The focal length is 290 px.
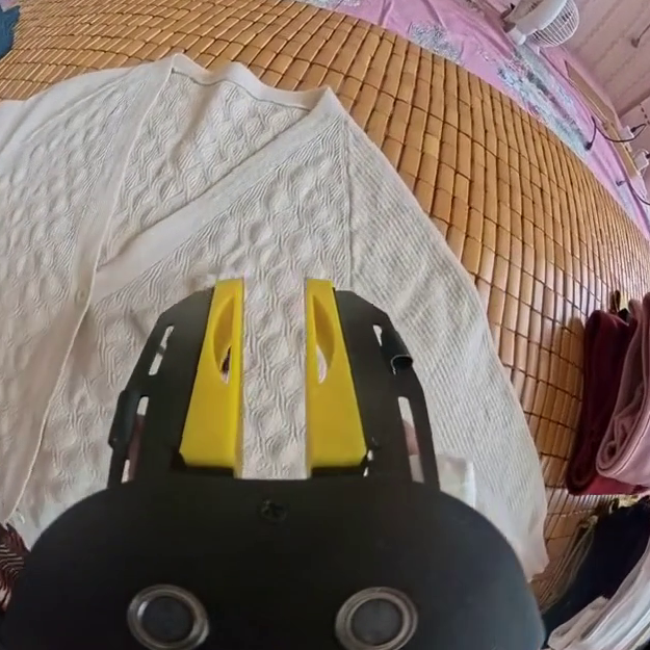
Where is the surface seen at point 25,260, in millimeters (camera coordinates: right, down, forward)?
(-243, -44, 152)

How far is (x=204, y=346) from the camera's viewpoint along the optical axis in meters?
0.081

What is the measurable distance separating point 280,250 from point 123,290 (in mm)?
122

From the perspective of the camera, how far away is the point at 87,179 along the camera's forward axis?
0.176 m

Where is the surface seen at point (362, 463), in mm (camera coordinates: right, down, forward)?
(9, 31, 64)

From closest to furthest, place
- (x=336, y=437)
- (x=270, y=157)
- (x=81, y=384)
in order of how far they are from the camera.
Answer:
(x=336, y=437) < (x=81, y=384) < (x=270, y=157)

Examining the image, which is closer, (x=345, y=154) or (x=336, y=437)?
(x=336, y=437)

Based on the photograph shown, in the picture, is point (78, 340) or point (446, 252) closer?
point (78, 340)

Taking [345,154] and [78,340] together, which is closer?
[78,340]

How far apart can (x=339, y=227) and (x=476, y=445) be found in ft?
0.739

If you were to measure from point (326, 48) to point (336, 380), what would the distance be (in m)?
0.401

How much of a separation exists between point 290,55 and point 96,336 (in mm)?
364

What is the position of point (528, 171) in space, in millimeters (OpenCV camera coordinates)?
(294, -196, 320)

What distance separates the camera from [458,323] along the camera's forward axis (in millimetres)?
241

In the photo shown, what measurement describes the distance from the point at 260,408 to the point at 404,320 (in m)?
0.126

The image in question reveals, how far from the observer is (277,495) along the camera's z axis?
0.051 m

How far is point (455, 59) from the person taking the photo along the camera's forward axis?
333mm

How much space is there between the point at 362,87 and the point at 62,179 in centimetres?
33.4

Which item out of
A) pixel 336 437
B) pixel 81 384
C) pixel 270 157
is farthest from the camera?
pixel 270 157

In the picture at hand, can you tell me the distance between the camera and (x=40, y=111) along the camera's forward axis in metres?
0.157

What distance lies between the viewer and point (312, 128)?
0.235 meters

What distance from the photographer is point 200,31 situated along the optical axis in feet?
0.745

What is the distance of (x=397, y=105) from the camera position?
0.897ft
